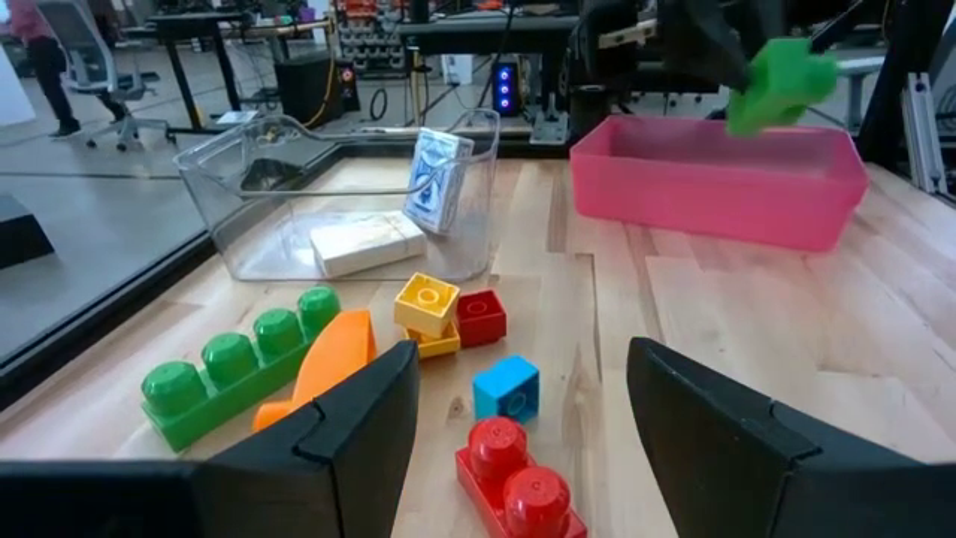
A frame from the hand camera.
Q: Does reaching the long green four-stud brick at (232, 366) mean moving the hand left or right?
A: left
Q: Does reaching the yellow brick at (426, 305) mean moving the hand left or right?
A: left
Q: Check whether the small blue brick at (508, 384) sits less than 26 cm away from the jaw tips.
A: yes
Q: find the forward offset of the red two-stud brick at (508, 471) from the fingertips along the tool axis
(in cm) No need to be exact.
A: about 7 cm
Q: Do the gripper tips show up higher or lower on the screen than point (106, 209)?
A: lower
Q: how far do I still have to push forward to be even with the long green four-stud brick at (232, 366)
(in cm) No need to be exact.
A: about 14 cm
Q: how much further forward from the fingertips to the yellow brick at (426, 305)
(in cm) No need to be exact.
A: about 18 cm
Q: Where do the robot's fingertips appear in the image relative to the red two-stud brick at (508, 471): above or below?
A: above
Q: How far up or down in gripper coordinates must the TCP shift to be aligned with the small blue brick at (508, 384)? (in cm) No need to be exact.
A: 8 cm down
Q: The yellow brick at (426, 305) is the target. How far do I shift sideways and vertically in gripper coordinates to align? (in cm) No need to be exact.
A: 5 cm left and 6 cm down
